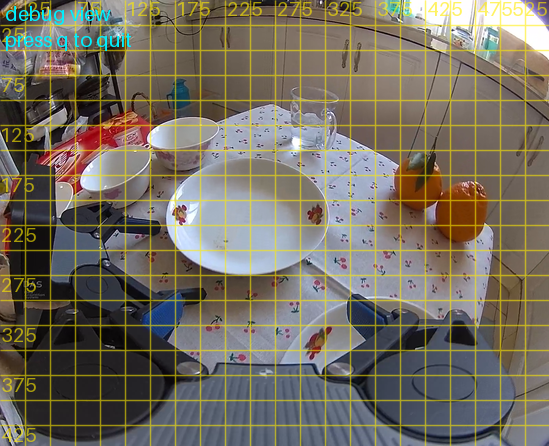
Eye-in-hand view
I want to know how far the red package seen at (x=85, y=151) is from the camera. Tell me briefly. 48.4 cm or so.
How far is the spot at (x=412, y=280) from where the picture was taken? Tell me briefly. About 26.3 cm from the camera.
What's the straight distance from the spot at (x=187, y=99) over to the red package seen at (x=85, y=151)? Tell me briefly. approx 123.2 cm
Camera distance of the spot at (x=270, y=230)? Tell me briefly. I'd estimate 30.2 cm.
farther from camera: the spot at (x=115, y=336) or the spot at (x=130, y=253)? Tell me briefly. The spot at (x=130, y=253) is the farther one.
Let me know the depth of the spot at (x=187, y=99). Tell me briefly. Around 148.6 cm.
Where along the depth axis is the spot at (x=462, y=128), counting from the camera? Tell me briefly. Roughly 71.1 cm.
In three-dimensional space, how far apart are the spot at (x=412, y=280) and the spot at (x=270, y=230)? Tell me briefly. Somewhere around 18.2 cm.
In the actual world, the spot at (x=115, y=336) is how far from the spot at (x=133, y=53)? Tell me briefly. 183.3 cm
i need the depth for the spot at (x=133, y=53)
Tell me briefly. Estimated at 117.8 cm.
